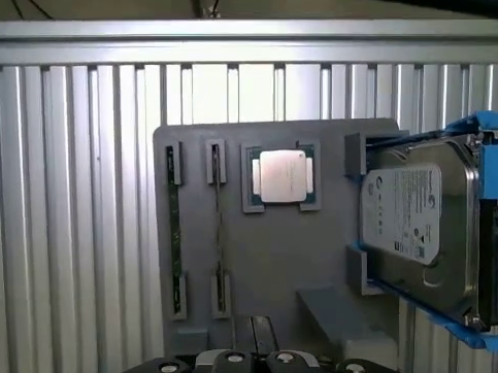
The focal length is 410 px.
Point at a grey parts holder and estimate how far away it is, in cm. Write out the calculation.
Position in the image: (233, 261)
Edge pixels: (159, 241), (357, 235)
Apparent size = sqrt((357 - 159)**2 + (241 - 235)**2) = 198 px
Physical size ~ 17.0 cm
Distance = focal length * physical size / apparent size = 410 * 17.0 / 198 = 35.2 cm
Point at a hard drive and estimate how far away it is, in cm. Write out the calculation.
Position in the image: (432, 235)
Edge pixels: (434, 132), (434, 310)
Apparent size = 310 - 132 = 178 px
Physical size ~ 10.3 cm
Distance = focal length * physical size / apparent size = 410 * 10.3 / 178 = 23.7 cm
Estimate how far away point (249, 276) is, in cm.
34.9
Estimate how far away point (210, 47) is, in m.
0.343
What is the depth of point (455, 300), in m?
0.215
